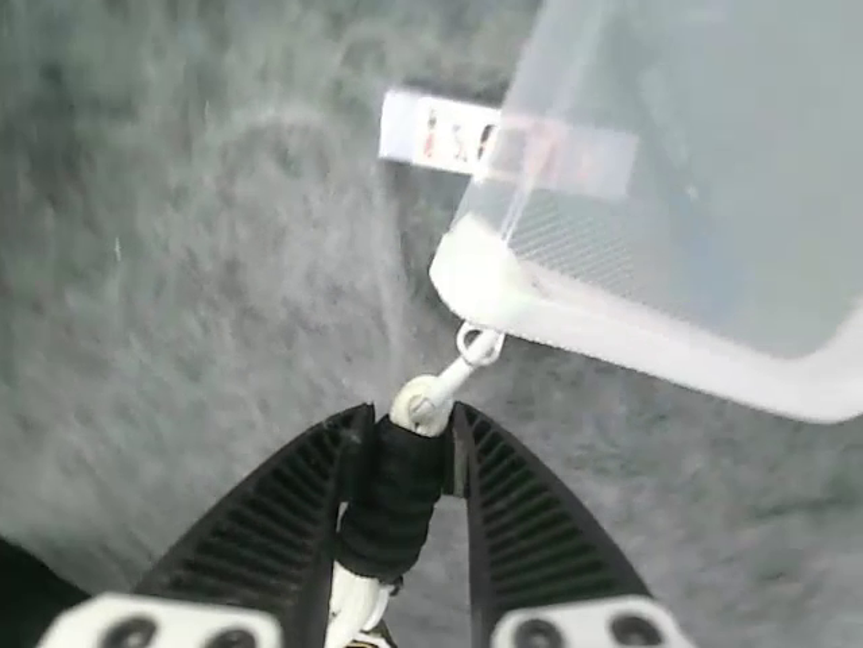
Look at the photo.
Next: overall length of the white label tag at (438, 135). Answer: 6.6 cm
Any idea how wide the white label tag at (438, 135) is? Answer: 1.7 cm
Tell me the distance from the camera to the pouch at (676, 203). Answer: 16.1 cm
